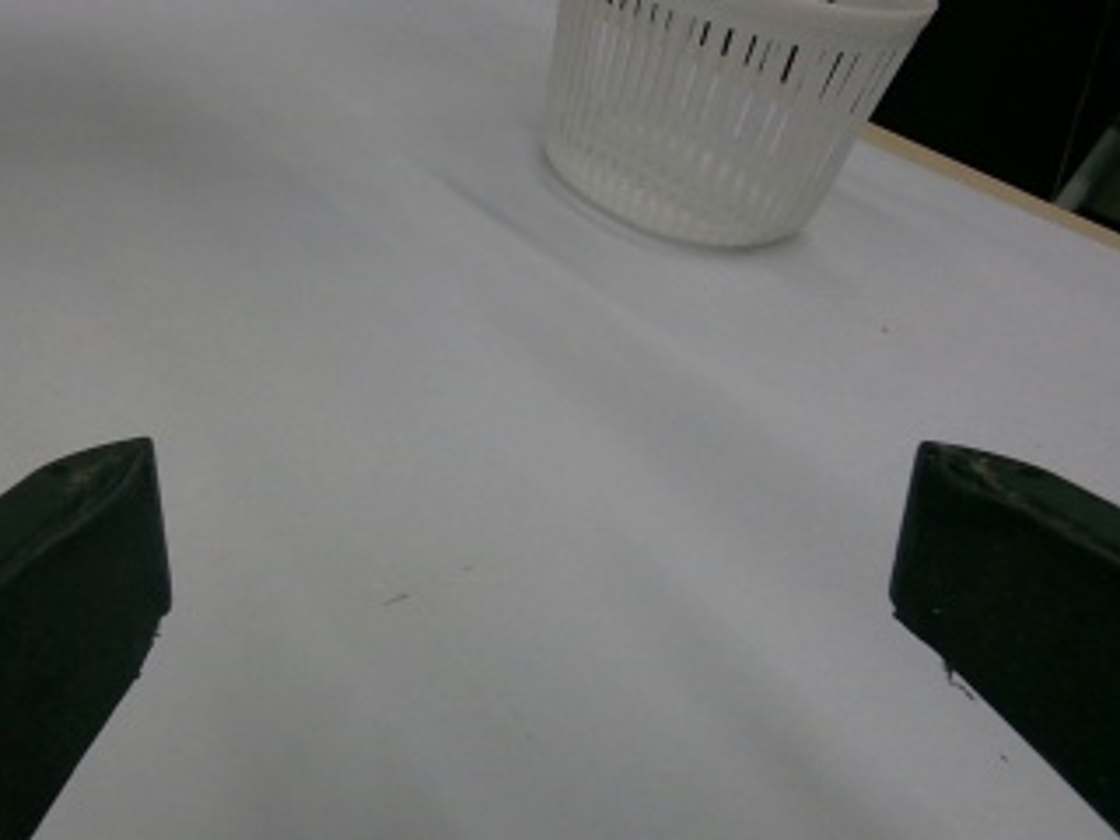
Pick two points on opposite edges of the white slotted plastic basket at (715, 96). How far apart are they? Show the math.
Real size ~ 12.1 cm
Edges: (547, 122), (862, 122)
Size in pixels = 862 - 547 = 315 px
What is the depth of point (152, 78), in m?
0.36
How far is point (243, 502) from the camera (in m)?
0.19
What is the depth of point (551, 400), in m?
0.23
